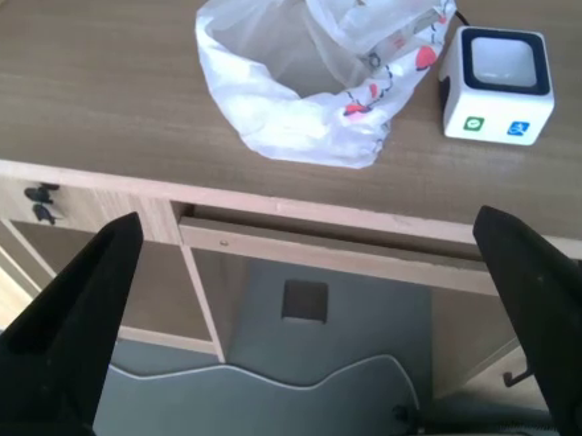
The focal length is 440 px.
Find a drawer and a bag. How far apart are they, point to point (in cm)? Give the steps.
Drawer: pixel (85, 208), depth: about 53.7 cm
Bag: pixel (316, 62), depth: about 53.6 cm
Difference across the image: about 33.6 cm
Depth difference = 53.7 - 53.6 = 0.1 cm
Distance = sqrt(difference across the image^2 + depth difference^2) = sqrt(33.6^2 + 0.1^2) = 33.6 cm
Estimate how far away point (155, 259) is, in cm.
107.6
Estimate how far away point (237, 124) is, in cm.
45.6
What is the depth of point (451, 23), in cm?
60.8
